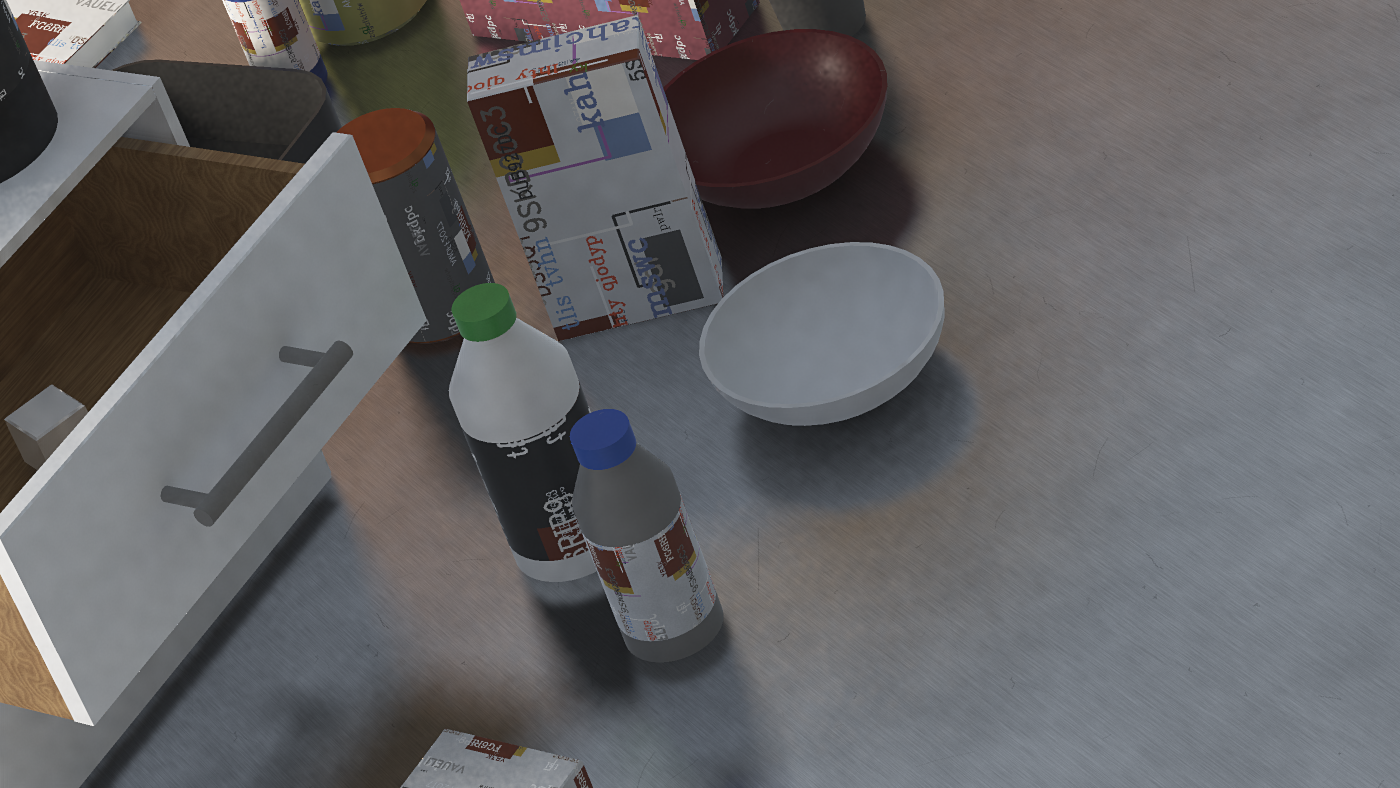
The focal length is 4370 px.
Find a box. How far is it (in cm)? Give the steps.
Location: (595, 178)
Edges: (508, 209), (683, 149)
Size in pixels = sqrt((683 - 508)**2 + (209 - 149)**2) = 185 px
Actual size ~ 10.0 cm
Depth = focal length * actual size / size in pixels = 4370 * 10.0 / 185 = 236.2 cm
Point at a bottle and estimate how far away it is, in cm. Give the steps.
Location: (521, 430)
Edges: (472, 454), (588, 407)
Size in pixels = sqrt((588 - 472)**2 + (454 - 407)**2) = 125 px
Actual size ~ 6.3 cm
Depth = focal length * actual size / size in pixels = 4370 * 6.3 / 125 = 220.2 cm
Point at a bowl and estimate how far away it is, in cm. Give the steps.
Location: (824, 333)
Edges: (706, 374), (943, 295)
Size in pixels = sqrt((943 - 706)**2 + (374 - 295)**2) = 250 px
Actual size ~ 13.1 cm
Depth = focal length * actual size / size in pixels = 4370 * 13.1 / 250 = 229.0 cm
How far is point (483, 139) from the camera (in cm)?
232.4
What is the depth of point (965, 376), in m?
2.293
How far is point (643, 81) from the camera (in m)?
2.304
